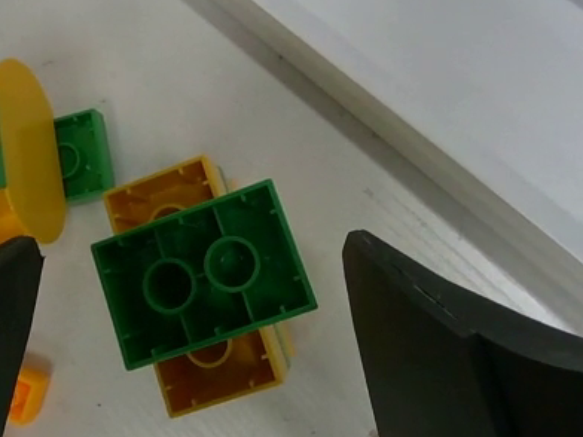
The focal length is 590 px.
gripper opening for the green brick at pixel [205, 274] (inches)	1.2
